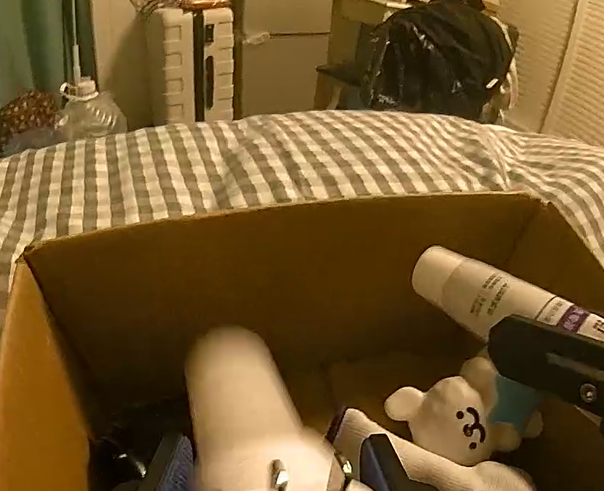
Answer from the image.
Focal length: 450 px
Does the surface at [38, 99] fall at a range of less than 350 cm from the camera?
Yes.

Distance from the surface at [182, 394] to the surface at [584, 341]? A rough figure will do.
17 cm.

The surface at [182, 394] or the surface at [107, 274], farther from camera?
The surface at [182, 394].

